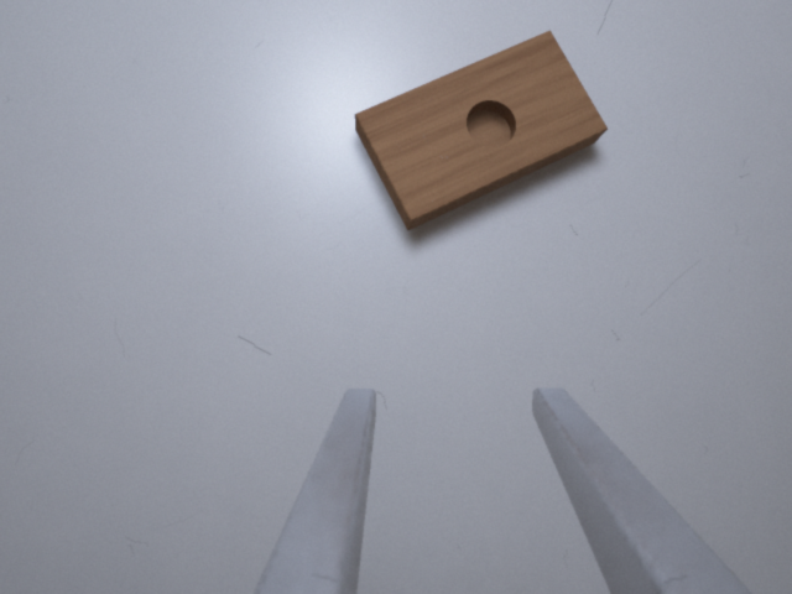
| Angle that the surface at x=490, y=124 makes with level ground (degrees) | 0 |
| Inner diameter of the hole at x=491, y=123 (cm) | 2 |
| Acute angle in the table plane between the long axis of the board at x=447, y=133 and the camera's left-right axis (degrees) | 27 |
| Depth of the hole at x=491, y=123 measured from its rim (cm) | 1 |
